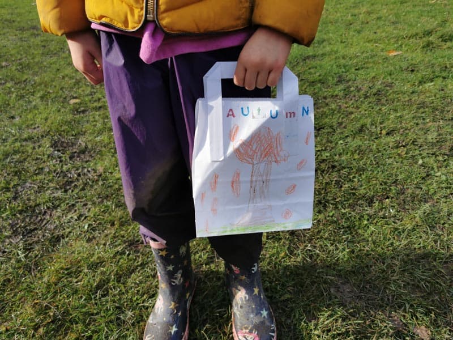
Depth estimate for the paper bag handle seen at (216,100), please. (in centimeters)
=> 82.1
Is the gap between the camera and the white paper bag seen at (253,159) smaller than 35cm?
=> No
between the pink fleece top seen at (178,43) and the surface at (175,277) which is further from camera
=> surface at (175,277)
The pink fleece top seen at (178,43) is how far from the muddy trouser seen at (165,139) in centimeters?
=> 15.8
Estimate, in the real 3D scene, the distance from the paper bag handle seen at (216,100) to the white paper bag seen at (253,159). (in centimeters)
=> 11.3
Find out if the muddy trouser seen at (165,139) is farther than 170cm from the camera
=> No
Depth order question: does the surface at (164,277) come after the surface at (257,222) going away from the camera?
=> Yes
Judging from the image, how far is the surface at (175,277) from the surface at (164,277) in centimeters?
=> 2.3
